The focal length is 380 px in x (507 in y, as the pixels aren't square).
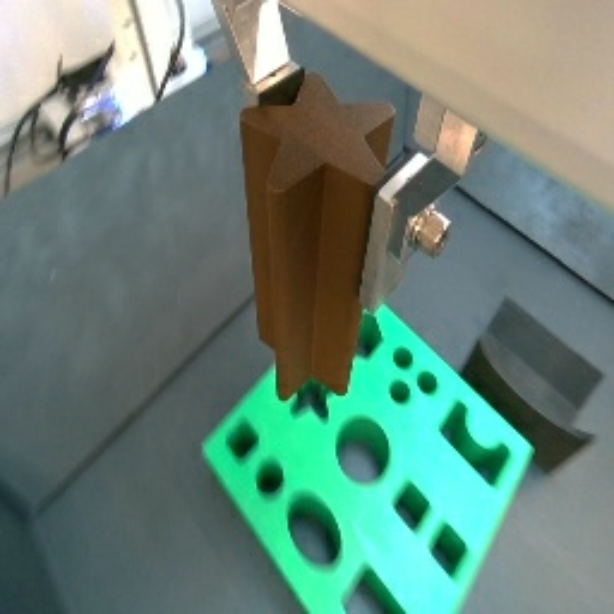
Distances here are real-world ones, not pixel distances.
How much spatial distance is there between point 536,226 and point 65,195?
592mm

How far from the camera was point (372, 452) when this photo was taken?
16.00 inches

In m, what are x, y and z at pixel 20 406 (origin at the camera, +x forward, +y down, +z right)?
(0.337, 0.066, -0.253)

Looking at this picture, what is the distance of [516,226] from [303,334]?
530mm

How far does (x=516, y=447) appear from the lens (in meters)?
0.364

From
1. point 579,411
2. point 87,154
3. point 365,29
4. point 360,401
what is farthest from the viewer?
point 579,411

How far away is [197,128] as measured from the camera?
0.372 meters

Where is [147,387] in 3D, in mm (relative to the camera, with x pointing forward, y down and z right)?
(429, 67, -174)

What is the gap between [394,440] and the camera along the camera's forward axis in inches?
14.46

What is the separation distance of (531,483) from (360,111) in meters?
0.397

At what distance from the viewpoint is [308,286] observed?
14.0 centimetres

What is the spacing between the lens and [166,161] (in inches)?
14.11

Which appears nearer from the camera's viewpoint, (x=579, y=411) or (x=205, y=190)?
(x=205, y=190)

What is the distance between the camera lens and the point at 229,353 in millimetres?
467

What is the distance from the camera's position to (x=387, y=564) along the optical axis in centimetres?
31.7

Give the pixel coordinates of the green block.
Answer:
[250,456]

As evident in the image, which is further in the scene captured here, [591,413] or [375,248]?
[591,413]

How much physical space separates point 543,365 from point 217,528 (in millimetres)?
400
